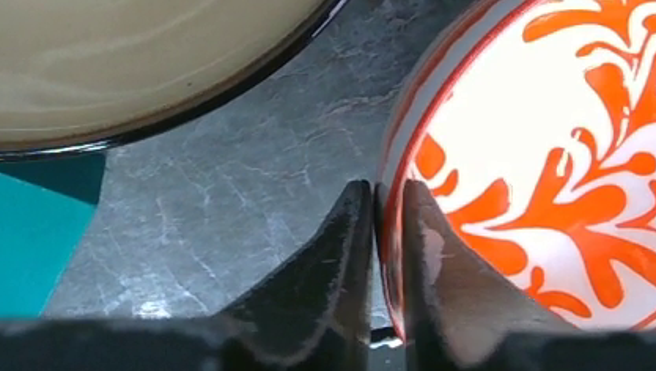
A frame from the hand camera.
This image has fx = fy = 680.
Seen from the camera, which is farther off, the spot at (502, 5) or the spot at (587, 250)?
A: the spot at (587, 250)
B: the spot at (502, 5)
A
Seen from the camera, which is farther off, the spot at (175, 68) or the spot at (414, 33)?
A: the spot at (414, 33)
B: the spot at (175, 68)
A
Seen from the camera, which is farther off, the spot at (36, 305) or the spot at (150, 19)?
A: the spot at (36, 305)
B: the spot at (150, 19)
A
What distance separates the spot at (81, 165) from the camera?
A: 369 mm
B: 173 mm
B
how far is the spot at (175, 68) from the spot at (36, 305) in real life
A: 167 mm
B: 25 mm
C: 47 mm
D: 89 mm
D
